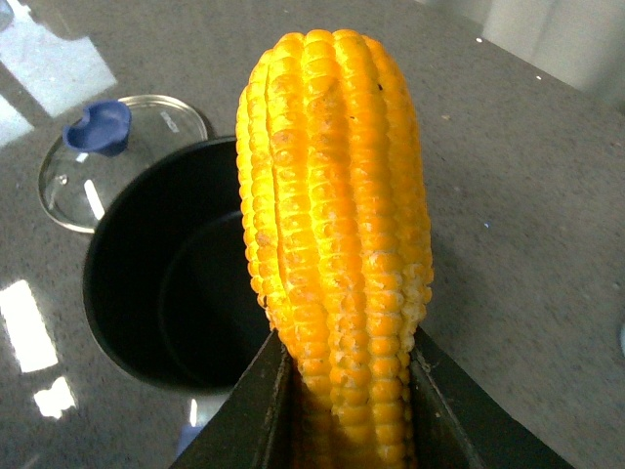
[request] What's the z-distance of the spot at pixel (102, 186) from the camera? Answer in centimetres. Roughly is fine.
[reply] 36 centimetres
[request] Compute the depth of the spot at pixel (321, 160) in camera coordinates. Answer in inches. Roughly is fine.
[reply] 3 inches
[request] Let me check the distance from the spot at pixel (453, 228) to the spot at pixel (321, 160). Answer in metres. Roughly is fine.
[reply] 0.26 metres
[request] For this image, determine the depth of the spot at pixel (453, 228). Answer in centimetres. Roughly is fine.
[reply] 32 centimetres
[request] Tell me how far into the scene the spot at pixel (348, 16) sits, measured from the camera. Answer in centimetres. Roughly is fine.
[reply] 47 centimetres
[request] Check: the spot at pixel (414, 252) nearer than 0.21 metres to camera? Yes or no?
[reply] yes
